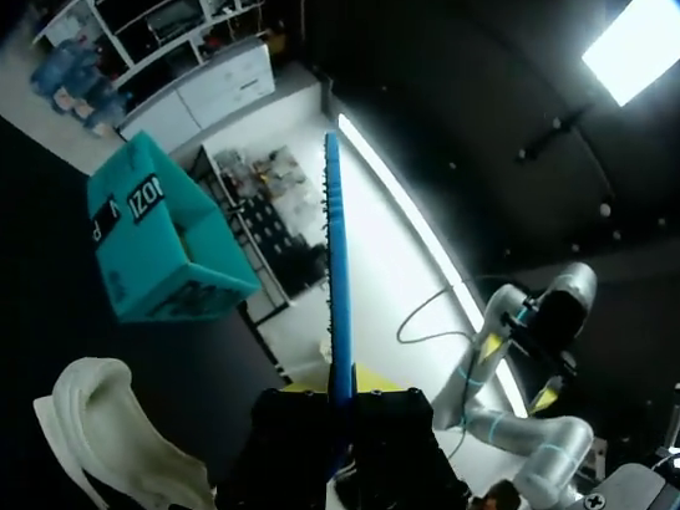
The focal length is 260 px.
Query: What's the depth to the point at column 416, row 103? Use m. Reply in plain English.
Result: Along the camera's viewing axis, the point at column 416, row 103 is 2.824 meters out.
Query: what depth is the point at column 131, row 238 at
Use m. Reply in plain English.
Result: In camera coordinates, the point at column 131, row 238 has a depth of 0.285 meters.
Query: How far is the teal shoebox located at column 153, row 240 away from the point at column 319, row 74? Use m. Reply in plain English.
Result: distance from the teal shoebox located at column 153, row 240 to the point at column 319, row 74 is roughly 3.831 meters
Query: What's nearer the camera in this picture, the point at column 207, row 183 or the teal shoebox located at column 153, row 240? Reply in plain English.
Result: Of the point at column 207, row 183 and the teal shoebox located at column 153, row 240, the lower depth value goes to the teal shoebox located at column 153, row 240.
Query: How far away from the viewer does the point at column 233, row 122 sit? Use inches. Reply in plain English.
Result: From the viewpoint of this photo, the point at column 233, row 122 is 113.3 inches away.
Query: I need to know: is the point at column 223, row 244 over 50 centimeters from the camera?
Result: Yes.
